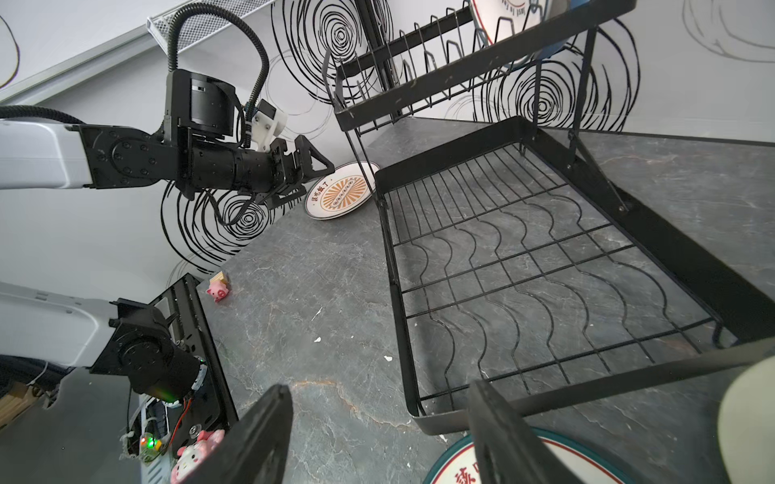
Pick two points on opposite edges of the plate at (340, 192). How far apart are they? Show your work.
Actual size ≈ 17.7 cm
Opposite edges: (307, 213), (371, 172)
Size in the image = √((371 − 307)² + (213 − 172)²) = 76 px
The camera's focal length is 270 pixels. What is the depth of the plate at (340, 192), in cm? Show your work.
Distance from the camera = focal length × actual size ÷ size in the image = 270 × 17.7 ÷ 76 = 62.9 cm
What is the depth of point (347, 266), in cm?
48.4
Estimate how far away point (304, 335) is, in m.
0.416
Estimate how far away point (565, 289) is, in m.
0.300
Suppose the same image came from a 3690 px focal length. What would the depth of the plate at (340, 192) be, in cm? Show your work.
Distance from the camera = focal length × actual size ÷ size in the image = 3690 × 17.7 ÷ 76 = 859.4 cm
